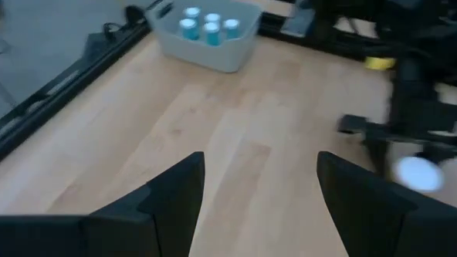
Compute the distance along the gripper's forward axis from the finger tips to the white cap at pixel (418, 173). Answer: Approximately 15.7 centimeters.
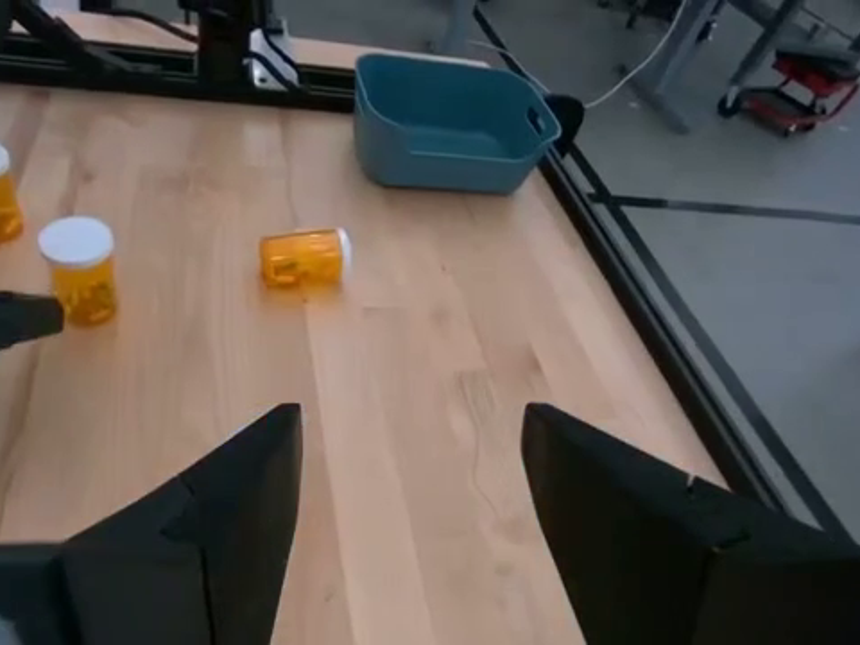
Compute the distance along the gripper's forward axis from the finger tips to the round white cap at pixel (76, 240). Answer: Approximately 27.3 centimeters.
